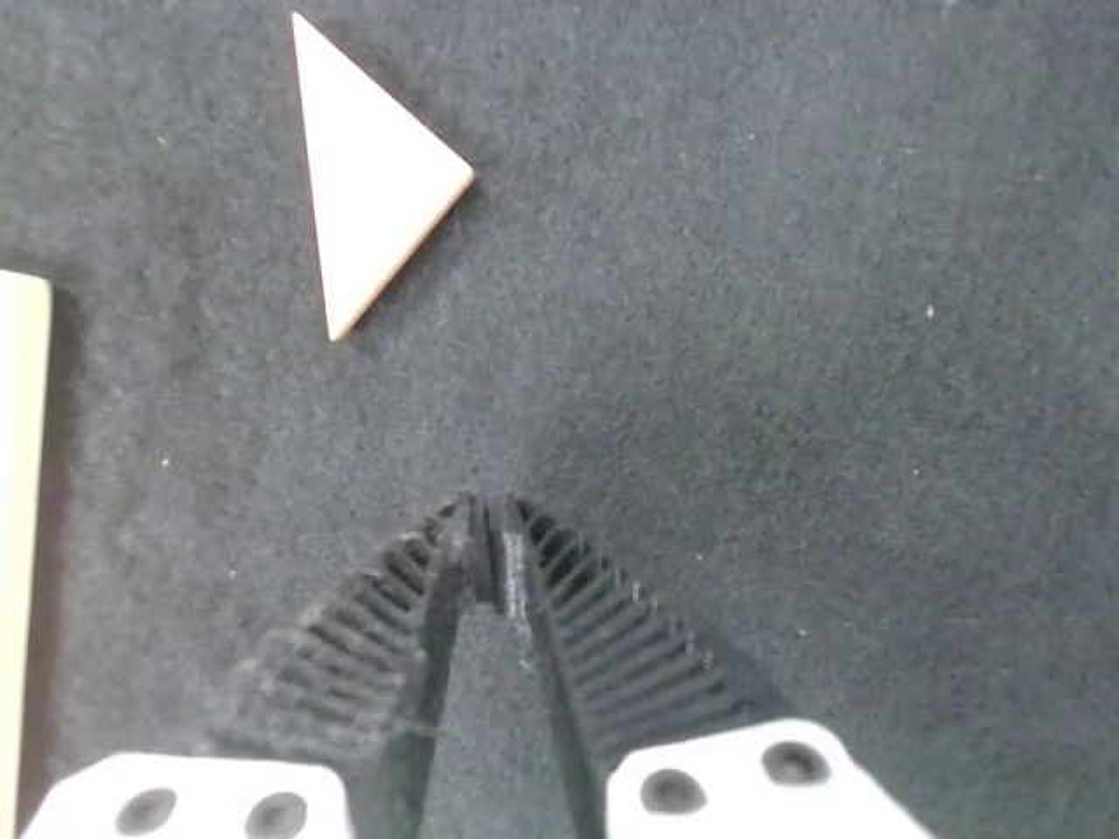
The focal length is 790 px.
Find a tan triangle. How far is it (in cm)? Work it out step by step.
Location: (371, 165)
Endpoints: (310, 177), (463, 159)
Size in pixels = √((463 - 310)² + (177 - 159)²) = 154 px
Physical size ≈ 2.3 cm
Depth = focal length · physical size / size in pixels = 790 · 2.3 / 154 = 11.8 cm
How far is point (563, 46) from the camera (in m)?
0.127
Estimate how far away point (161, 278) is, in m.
0.130
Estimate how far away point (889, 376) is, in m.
0.136
